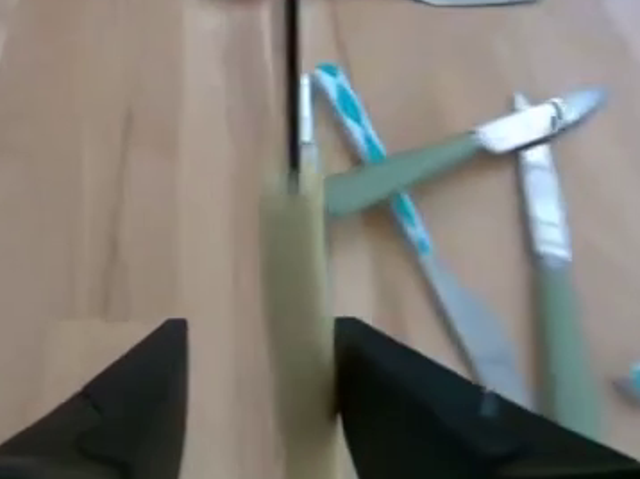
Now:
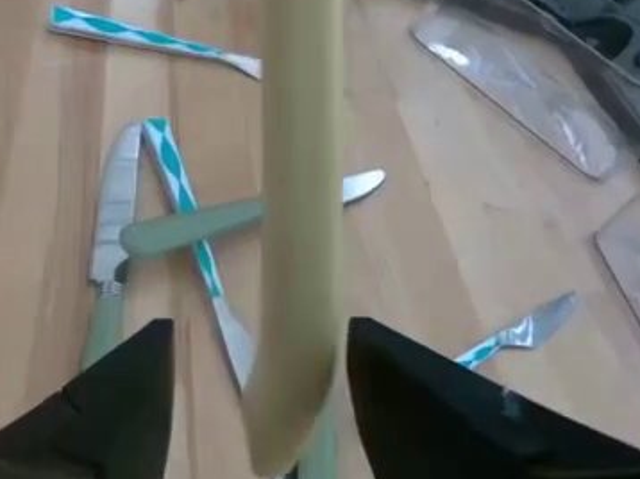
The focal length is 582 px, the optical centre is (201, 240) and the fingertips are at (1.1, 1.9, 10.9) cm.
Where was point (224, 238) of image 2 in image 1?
[425, 184]
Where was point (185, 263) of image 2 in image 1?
[382, 218]
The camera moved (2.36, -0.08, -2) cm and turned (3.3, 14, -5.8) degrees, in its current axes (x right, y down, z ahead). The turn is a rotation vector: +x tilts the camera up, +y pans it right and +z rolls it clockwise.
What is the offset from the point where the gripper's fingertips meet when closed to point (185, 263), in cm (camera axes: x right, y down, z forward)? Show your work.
Match in image 1: (382, 218)
Lens distortion: small
Without the rotation = (382, 218) rotated by (-3.3, -14, 5.8) degrees = (234, 262)
Parallax in x = 234 - 185 = 49 px
Pixels from centre = 234 - 201 = 33 px
Depth = (focal length · move right - pixels from centre · move ahead) / parallax = (582 · 2.36 - 33 · (-2)) / 49 = (1373.52 - (-66)) / 49 = 1439.52 / 49 = 29.4 cm
Right of the camera = (x - centre x) · depth / focal length = (185 - 201) · 29.4 / 582 = -0.8 cm
Down from the camera = (y - centre y) · depth / focal length = (263 - 240) · 29.4 / 582 = 1.2 cm
From the fingertips = (right, down, depth) - fingertips = (-0.8, 1.2, 29.4) - (1.1, 1.9, 10.9) = (-1.9, -0.7, 18.5) cm
Between the fingers? no
